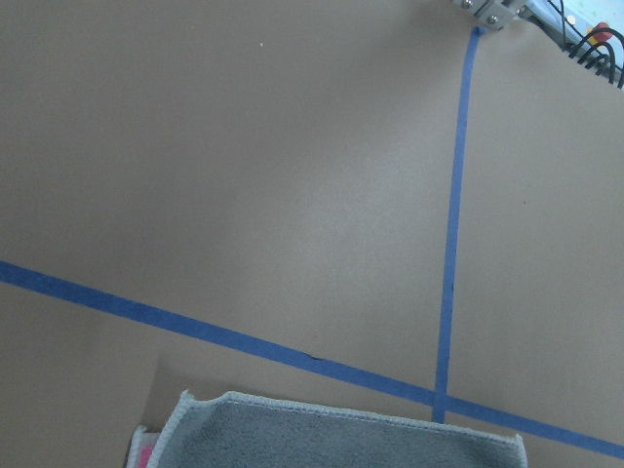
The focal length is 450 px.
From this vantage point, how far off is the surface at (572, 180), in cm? Maybe 43.5 cm.
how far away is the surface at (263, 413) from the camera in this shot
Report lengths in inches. Close to 10.3 in.
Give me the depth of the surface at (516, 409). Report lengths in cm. 32.8 cm or so.
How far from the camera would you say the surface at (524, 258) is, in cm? Roughly 37.9 cm.
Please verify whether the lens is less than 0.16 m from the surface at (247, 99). no
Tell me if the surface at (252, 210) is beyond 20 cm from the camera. yes
